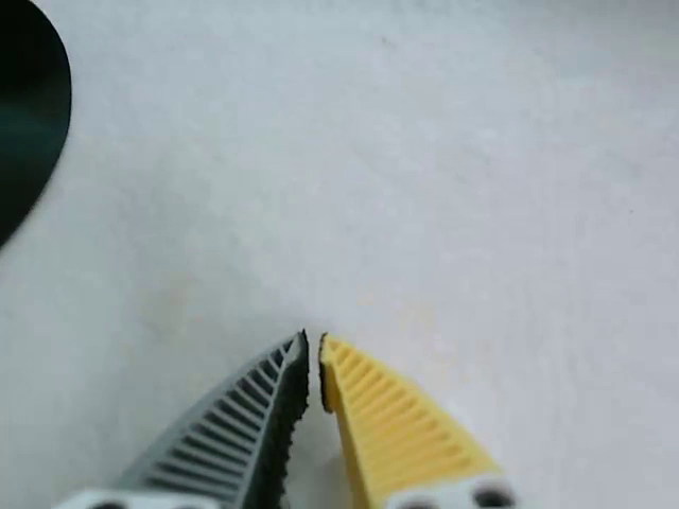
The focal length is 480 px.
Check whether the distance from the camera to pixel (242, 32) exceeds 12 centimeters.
Yes

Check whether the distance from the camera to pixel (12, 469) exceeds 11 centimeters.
Yes

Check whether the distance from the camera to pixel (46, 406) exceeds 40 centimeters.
No

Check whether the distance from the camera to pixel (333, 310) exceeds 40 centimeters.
No

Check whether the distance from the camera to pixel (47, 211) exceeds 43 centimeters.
No

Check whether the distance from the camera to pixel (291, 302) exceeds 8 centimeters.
Yes

